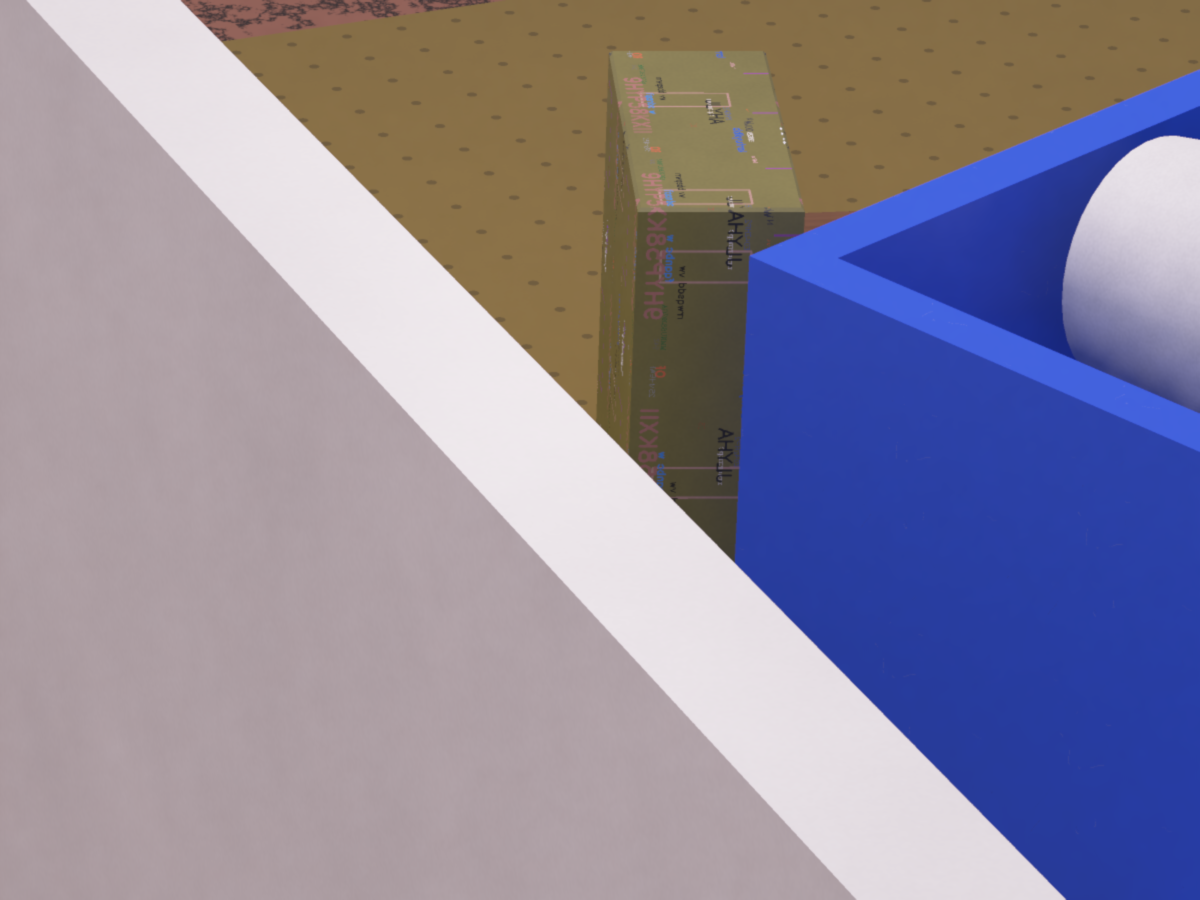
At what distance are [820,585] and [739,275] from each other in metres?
0.077

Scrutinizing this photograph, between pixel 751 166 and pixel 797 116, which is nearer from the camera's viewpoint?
pixel 751 166

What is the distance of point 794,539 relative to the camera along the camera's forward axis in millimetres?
1233

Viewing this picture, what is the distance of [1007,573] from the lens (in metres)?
1.188

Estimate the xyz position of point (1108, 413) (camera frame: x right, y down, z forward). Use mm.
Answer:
(106, -8, 1152)

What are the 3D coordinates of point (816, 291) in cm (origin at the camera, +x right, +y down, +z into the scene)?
(4.7, -3.5, 120.3)

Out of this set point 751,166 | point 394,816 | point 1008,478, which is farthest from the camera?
point 751,166

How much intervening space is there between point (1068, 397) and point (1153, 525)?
32 millimetres

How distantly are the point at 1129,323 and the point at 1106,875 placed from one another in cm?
12.9

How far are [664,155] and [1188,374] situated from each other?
13.5 centimetres

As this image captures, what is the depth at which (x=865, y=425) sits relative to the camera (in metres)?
1.206

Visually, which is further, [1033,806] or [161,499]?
[1033,806]

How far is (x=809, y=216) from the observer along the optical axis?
1.498 m

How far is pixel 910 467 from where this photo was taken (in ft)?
3.936

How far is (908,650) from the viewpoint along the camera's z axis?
47.96 inches

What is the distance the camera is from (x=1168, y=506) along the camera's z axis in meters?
1.148

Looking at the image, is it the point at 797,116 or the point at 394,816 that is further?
the point at 797,116

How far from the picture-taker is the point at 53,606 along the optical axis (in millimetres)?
805

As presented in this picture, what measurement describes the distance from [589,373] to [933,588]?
1.159 feet

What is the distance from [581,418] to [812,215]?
84.4 cm

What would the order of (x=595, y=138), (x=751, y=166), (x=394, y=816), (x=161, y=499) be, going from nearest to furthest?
1. (x=394, y=816)
2. (x=161, y=499)
3. (x=751, y=166)
4. (x=595, y=138)

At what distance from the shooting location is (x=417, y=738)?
2.212 feet

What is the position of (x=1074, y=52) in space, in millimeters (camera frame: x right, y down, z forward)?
(152, -127, 1765)
